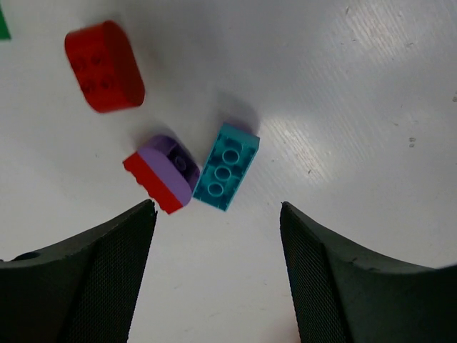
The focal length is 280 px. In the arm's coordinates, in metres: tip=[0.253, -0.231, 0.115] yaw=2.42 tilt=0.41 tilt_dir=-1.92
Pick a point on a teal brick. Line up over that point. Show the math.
Teal brick: at (227, 166)
Spot straight below the gripper: (235, 154)
Offset right in the picture ≈ -0.006 m
Offset up in the picture ≈ -0.010 m
Picture right, in the arm's axes = (cos(yaw), sin(yaw)) = (cos(2.42), sin(2.42)) = (-0.751, 0.661)
Picture up, in the arm's axes = (-sin(yaw), cos(yaw)) = (-0.661, -0.751)
Move = offset right · picture right + offset up · picture up = -0.006 · (-0.751, 0.661) + (-0.010) · (-0.661, -0.751) = (0.011, 0.004) m
Goal = tip + move = (0.253, -0.231) + (0.011, 0.004) = (0.264, -0.227) m
Length of the move = √(0.011² + 0.004²) = 0.012 m
Lined up before moving (within 0.02 m)? 0.012 < 0.02, so yes
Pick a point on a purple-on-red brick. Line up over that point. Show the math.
Purple-on-red brick: at (164, 174)
Spot straight below the gripper: (235, 154)
Offset right in the picture ≈ -0.061 m
Offset up in the picture ≈ -0.027 m
Picture right, in the arm's axes = (cos(yaw), sin(yaw)) = (cos(2.42), sin(2.42)) = (-0.751, 0.661)
Picture up, in the arm's axes = (-sin(yaw), cos(yaw)) = (-0.661, -0.751)
Move = offset right · picture right + offset up · picture up = -0.061 · (-0.751, 0.661) + (-0.027) · (-0.661, -0.751) = (0.064, -0.020) m
Goal = tip + move = (0.253, -0.231) + (0.064, -0.020) = (0.317, -0.251) m
Length of the move = √(0.064² + (-0.020)²) = 0.067 m
Lined up before moving (within 0.02 m)? 0.067 ≥ 0.02, so no
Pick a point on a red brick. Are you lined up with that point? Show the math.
Red brick: at (105, 66)
Spot straight below the gripper: (235, 154)
Offset right in the picture ≈ -0.093 m
Offset up in the picture ≈ 0.060 m
Picture right, in the arm's axes = (cos(yaw), sin(yaw)) = (cos(2.42), sin(2.42)) = (-0.751, 0.661)
Picture up, in the arm's axes = (-sin(yaw), cos(yaw)) = (-0.661, -0.751)
Move = offset right · picture right + offset up · picture up = -0.093 · (-0.751, 0.661) + 0.060 · (-0.661, -0.751) = (0.030, -0.107) m
Goal = tip + move = (0.253, -0.231) + (0.030, -0.107) = (0.283, -0.338) m
Length of the move = √(0.030² + (-0.107)²) = 0.111 m
Lined up (within 0.02 m)? 0.111 ≥ 0.02, so no
